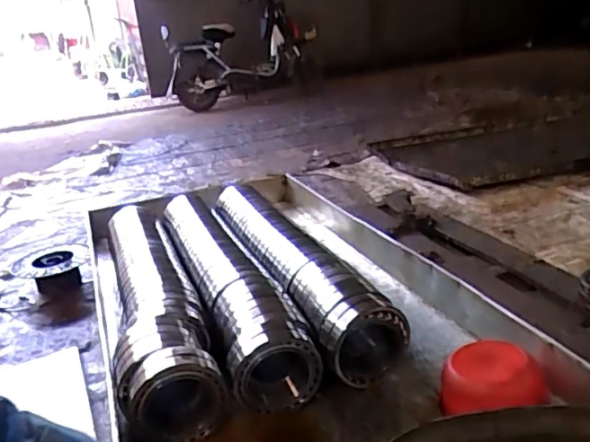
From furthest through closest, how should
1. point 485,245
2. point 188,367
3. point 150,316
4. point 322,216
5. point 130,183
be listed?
1. point 130,183
2. point 322,216
3. point 485,245
4. point 150,316
5. point 188,367

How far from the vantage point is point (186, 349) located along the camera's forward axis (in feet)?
2.852

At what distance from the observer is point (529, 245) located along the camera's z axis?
1.505 meters

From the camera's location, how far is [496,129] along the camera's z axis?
222.9 cm

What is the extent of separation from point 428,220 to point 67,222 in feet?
4.425

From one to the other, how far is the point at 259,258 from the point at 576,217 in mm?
936

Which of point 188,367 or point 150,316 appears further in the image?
point 150,316

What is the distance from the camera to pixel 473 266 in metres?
1.307

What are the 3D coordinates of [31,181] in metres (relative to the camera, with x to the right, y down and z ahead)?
(-1.193, -0.177, 2.546)

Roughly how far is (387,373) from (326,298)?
0.162 m

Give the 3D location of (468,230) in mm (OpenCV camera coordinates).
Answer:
(448, 24, 1453)

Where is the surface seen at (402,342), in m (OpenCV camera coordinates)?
(0.186, 0.210, 0.969)

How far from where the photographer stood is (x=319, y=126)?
2.791 m

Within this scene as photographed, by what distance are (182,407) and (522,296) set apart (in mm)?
755

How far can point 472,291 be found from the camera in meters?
1.007

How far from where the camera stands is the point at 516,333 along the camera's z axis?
0.906 meters

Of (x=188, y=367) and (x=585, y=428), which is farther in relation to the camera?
(x=188, y=367)

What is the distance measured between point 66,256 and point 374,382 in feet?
3.499

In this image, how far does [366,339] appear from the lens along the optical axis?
978 millimetres

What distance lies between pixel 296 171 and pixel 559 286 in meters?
1.355

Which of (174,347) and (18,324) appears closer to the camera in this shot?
(174,347)

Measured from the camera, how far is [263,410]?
35.29 inches

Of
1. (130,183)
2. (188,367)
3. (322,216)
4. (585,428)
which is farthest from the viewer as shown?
(130,183)
